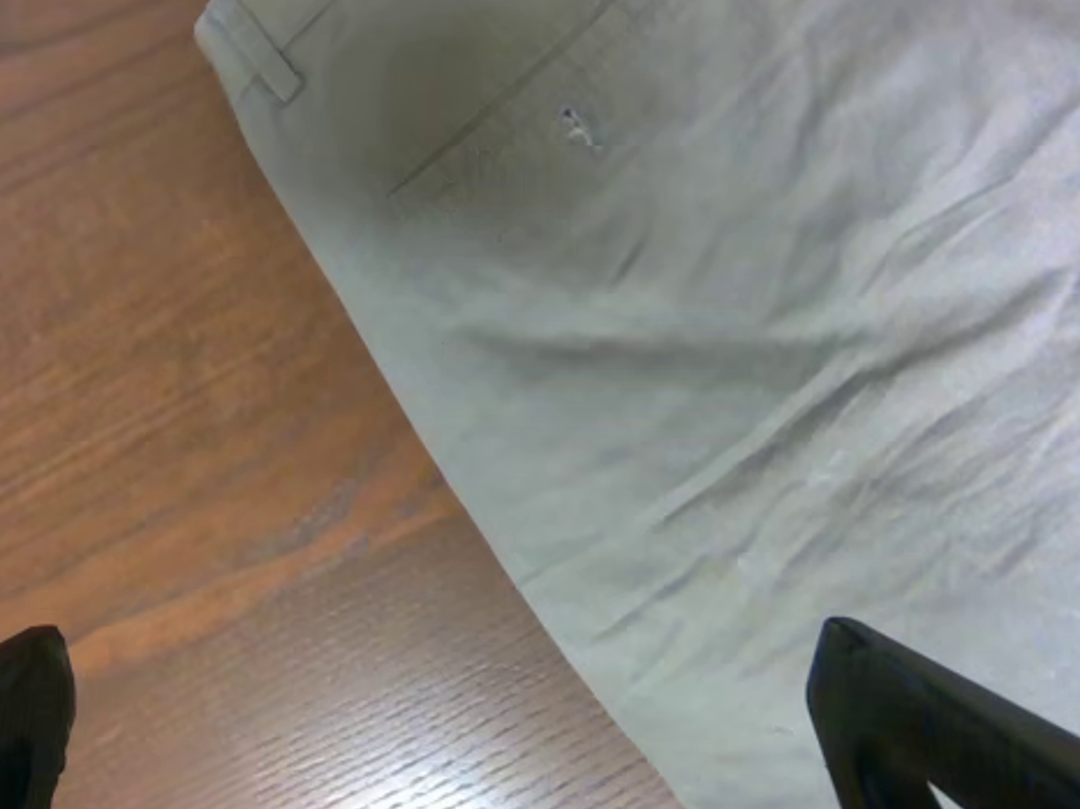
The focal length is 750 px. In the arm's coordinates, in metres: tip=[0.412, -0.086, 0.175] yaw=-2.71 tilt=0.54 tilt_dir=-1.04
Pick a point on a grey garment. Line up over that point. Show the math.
Grey garment: at (748, 241)
Where the gripper would land: (468, 558)
Gap right in the image ≈ 0.095 m
Gap up in the image ≈ 0.108 m
Image right, in the arm's axes = (cos(yaw), sin(yaw)) = (cos(-2.71), sin(-2.71)) = (-0.908, -0.418)
Image up, in the arm's axes = (-sin(yaw), cos(yaw)) = (0.418, -0.908)
Move = gap right × image right + gap up × image up = 0.095 × (-0.908, -0.418) + 0.108 × (0.418, -0.908) = (-0.041, -0.138) m
Target = tip + move = (0.412, -0.086) + (-0.041, -0.138) = (0.371, -0.224) m
Distance to move = √((-0.041)² + (-0.138)²) = 0.144 m
Lined up already (within 0.02 m)? 0.144 ≥ 0.02, so no
